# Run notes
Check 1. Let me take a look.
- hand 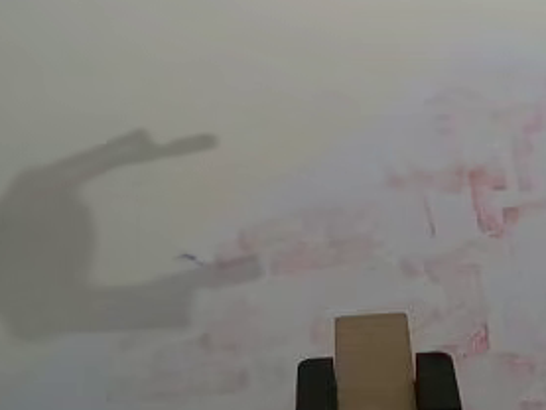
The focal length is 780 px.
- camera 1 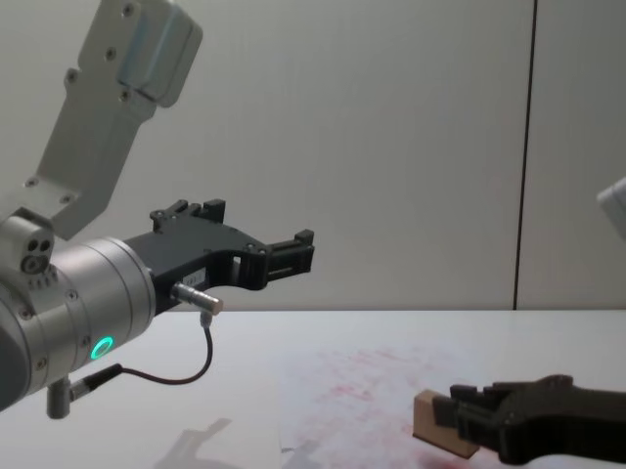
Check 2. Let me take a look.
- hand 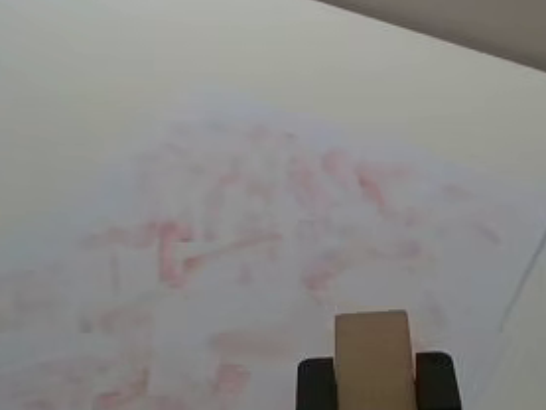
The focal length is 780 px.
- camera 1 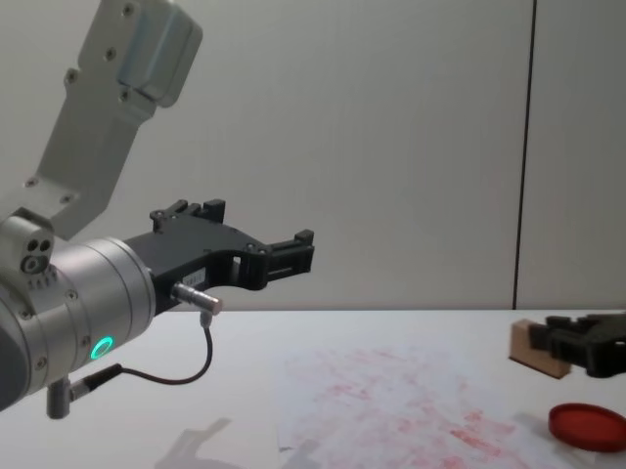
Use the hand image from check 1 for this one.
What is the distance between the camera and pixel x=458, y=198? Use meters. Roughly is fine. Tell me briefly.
It's 0.30 meters away.
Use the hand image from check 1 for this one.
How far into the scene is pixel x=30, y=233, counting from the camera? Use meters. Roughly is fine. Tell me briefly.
Pixel x=30, y=233 sits about 0.31 meters away.
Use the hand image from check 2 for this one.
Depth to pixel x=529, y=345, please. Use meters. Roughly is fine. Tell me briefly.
Estimated at 0.29 meters.
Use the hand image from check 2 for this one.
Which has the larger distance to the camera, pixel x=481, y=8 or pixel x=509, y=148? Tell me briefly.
The more distant is pixel x=481, y=8.
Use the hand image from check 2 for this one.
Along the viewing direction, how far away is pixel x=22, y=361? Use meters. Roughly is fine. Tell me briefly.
It's 0.30 meters away.
